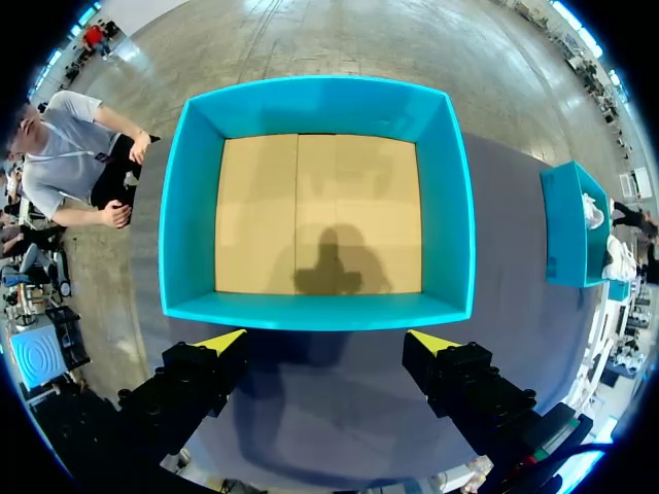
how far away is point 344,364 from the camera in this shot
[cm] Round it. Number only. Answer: 35
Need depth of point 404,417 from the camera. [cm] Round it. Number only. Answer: 35
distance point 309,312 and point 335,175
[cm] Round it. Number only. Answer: 22
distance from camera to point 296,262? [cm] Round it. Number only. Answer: 34
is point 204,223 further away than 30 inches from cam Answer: nope
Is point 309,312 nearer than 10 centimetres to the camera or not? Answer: nope
